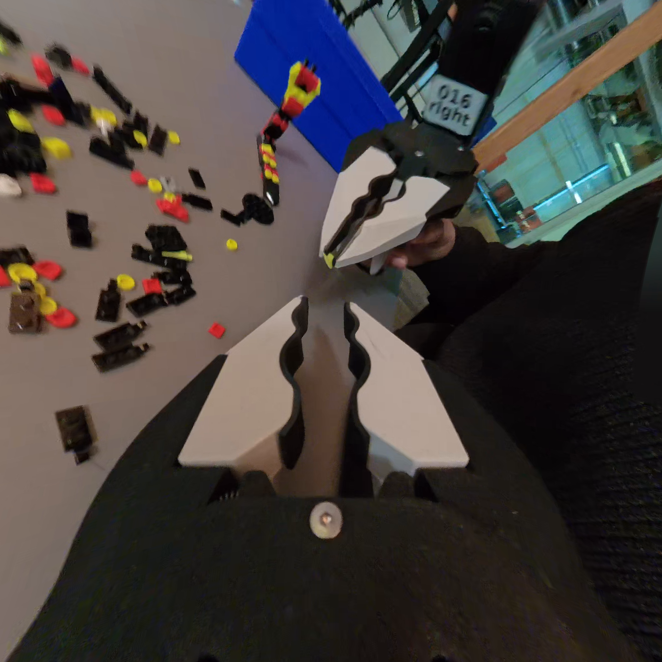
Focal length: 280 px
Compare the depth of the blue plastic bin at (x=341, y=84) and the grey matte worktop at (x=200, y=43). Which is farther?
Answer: My answer is the blue plastic bin.
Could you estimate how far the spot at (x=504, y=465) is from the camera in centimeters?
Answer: It's 6 cm away.
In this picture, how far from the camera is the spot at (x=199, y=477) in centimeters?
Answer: The spot at (x=199, y=477) sits about 6 cm away.
